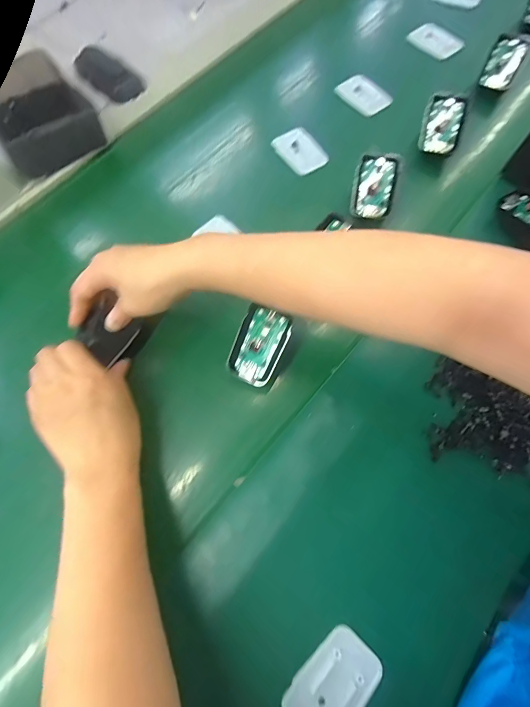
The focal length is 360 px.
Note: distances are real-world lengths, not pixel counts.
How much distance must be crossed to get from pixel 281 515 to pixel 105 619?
0.464 ft

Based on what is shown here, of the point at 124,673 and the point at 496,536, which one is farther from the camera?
the point at 496,536

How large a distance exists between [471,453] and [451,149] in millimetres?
335

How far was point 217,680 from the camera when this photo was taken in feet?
0.848

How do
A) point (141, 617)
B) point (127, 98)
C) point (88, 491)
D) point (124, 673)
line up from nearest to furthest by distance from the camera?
point (124, 673) → point (141, 617) → point (88, 491) → point (127, 98)

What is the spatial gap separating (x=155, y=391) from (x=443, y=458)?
0.269 metres

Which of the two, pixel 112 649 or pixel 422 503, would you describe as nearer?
pixel 112 649

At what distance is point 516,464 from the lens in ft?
0.991

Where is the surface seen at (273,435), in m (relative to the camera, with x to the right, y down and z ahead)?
(0.008, 0.077, 0.339)

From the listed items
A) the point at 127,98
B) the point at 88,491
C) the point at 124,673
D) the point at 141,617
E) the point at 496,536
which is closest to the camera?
the point at 124,673

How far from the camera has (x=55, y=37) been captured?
54.3cm

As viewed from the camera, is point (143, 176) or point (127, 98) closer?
point (127, 98)

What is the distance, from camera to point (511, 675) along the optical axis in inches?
8.07

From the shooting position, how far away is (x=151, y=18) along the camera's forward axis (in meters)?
0.564

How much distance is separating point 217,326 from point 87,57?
427 mm

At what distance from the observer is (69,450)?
272mm

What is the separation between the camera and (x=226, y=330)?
382 mm

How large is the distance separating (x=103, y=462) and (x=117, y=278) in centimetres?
14.0

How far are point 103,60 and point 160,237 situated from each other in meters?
0.254

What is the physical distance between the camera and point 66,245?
583 millimetres

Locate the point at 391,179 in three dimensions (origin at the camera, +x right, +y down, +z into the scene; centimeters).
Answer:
(13.6, -18.7, 38.8)

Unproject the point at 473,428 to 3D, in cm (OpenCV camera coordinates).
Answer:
(18.1, 6.5, 31.4)

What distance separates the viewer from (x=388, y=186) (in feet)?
1.272
